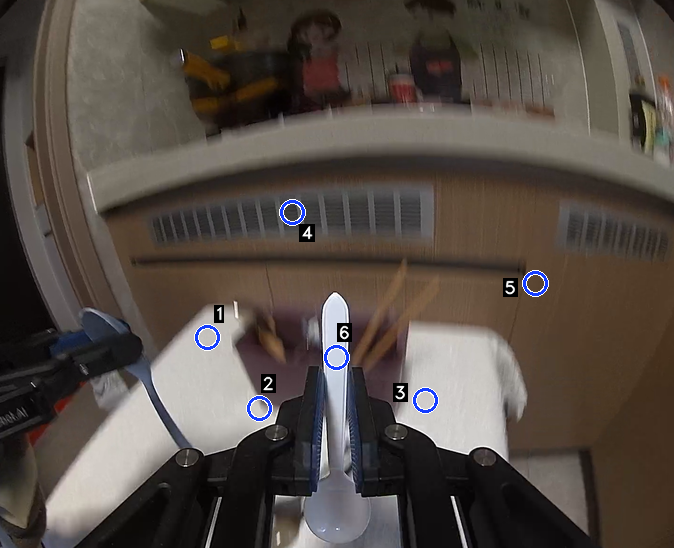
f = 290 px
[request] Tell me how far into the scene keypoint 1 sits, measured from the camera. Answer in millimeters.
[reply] 492
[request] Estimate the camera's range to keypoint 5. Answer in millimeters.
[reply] 380
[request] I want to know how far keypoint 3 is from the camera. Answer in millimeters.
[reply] 331
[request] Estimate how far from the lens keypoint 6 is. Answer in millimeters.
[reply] 119
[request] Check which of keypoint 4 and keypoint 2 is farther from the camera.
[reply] keypoint 4
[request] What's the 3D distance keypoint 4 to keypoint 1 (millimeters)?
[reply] 274
